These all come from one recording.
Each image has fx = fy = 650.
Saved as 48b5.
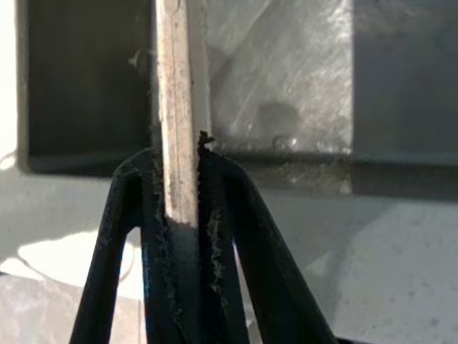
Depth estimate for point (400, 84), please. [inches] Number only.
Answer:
25.7
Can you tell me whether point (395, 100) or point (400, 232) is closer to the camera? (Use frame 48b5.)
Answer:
point (400, 232)
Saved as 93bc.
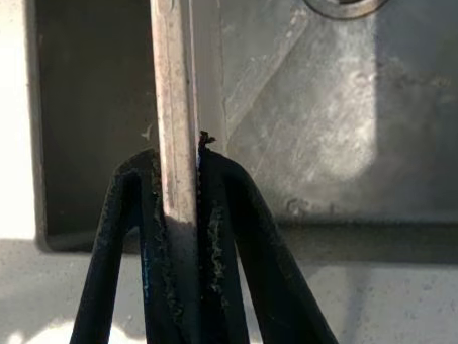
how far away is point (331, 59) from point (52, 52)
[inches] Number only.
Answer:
11.4
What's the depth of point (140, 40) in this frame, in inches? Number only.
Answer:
30.9
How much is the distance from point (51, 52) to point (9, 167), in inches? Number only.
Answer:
5.0
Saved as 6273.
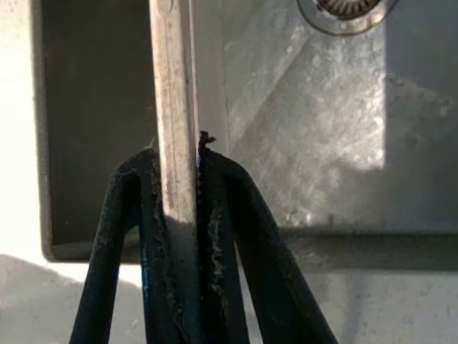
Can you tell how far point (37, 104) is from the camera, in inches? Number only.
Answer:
26.0
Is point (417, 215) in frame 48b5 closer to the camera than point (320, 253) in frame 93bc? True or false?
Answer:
True.
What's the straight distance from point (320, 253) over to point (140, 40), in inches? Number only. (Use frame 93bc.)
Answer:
15.0
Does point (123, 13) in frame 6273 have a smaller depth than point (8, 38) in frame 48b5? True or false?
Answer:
False.
